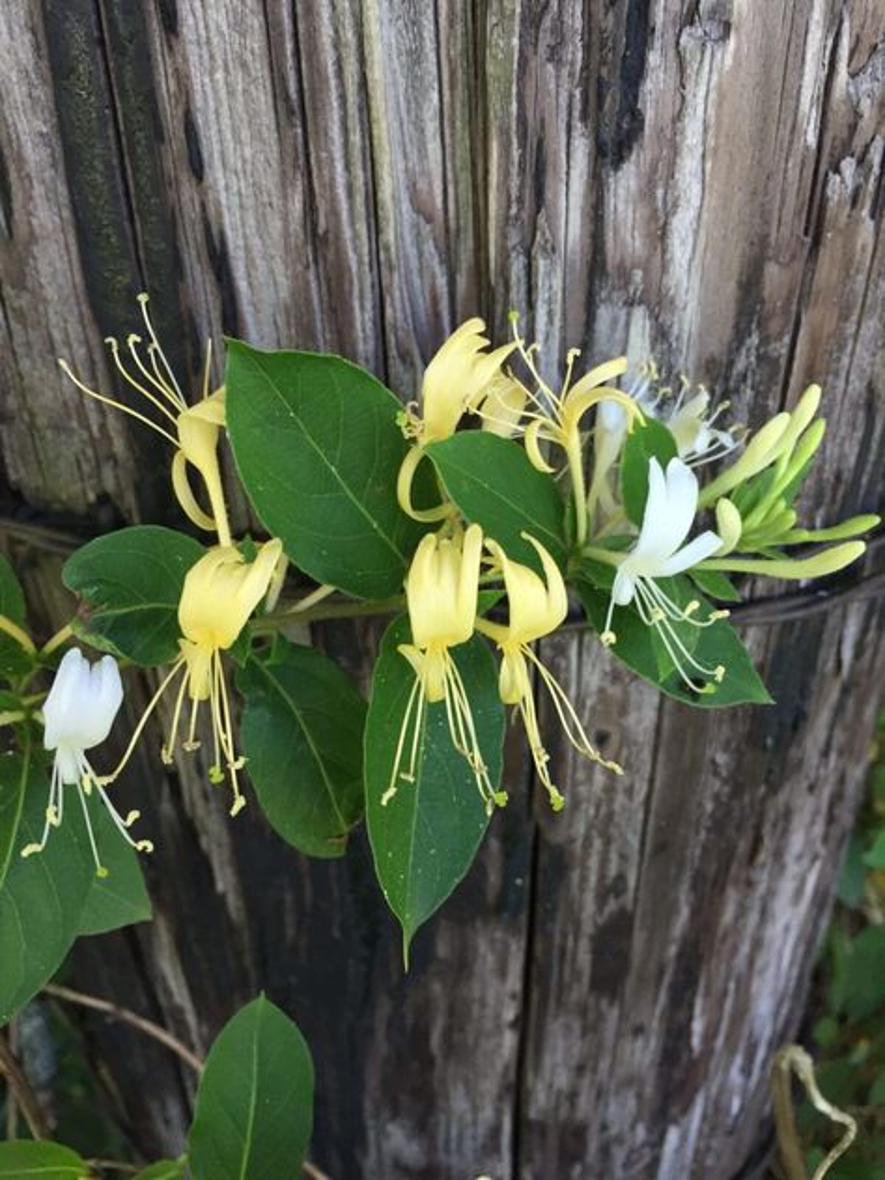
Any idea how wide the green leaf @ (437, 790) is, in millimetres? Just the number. 17
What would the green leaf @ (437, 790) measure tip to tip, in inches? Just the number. 1.7
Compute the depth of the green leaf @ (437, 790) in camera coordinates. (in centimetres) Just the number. 26.2
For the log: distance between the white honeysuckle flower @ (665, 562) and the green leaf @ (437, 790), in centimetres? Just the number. 4.4
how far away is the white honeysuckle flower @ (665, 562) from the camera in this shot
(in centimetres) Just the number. 24.9
